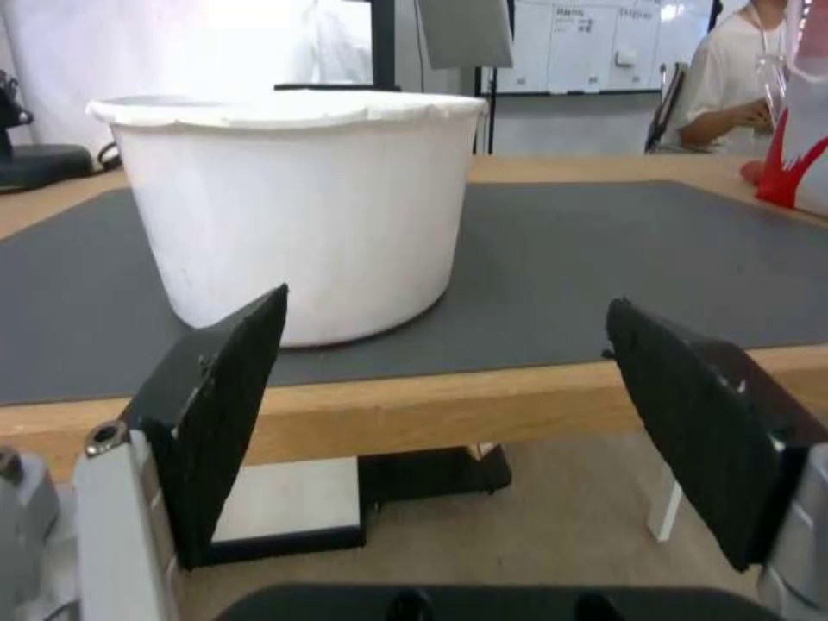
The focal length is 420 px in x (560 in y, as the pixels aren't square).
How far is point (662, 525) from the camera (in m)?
1.125
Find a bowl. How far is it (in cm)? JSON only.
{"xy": [302, 216], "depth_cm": 20.4}
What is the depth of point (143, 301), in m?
0.285
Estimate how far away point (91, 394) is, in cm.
20.8
